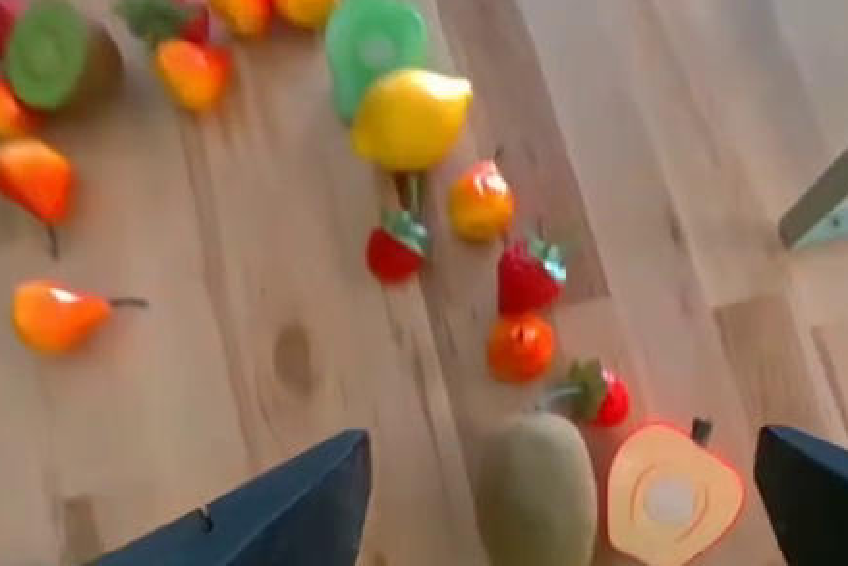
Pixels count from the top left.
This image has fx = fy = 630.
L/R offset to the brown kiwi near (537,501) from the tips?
Left 0.3 cm
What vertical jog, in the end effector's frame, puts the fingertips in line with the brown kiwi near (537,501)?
Down 8.4 cm
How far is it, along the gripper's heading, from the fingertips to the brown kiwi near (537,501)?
Approximately 10.5 cm
